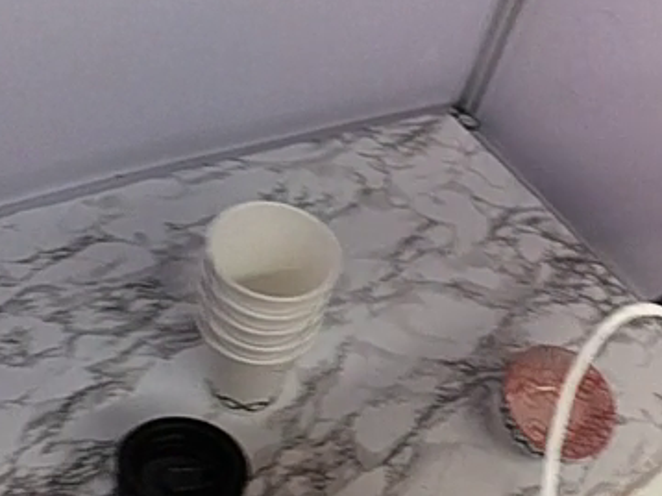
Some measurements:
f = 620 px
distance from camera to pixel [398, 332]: 60.8 cm.
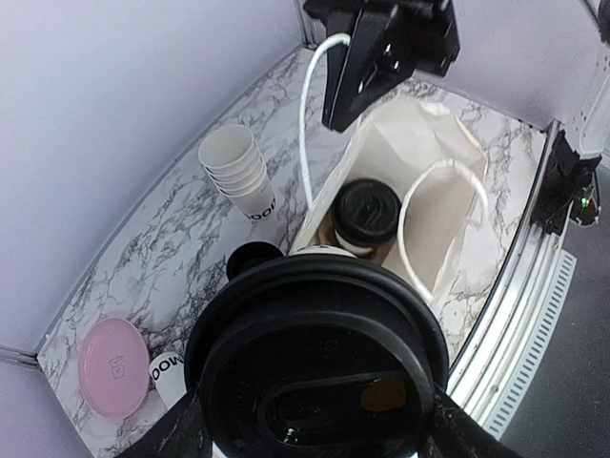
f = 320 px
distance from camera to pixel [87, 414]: 47.9 cm.
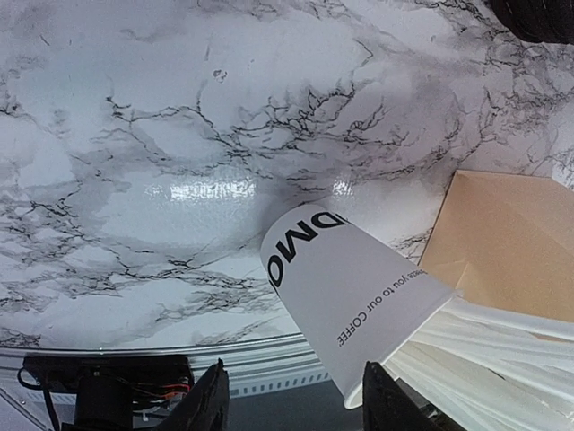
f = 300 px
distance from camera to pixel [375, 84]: 17.7 cm.
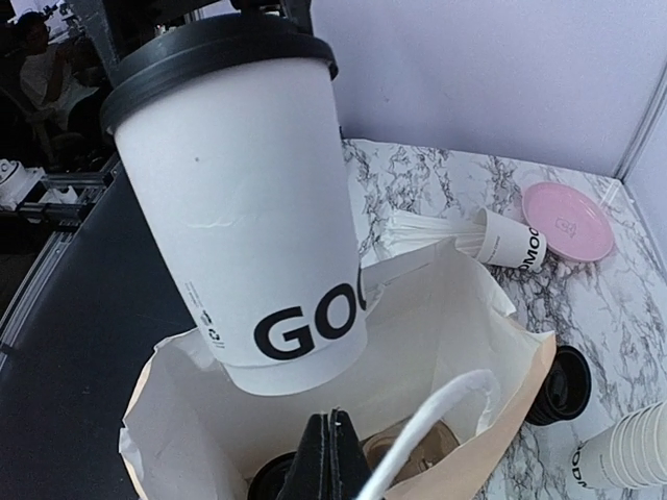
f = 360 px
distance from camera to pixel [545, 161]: 74.6 cm.
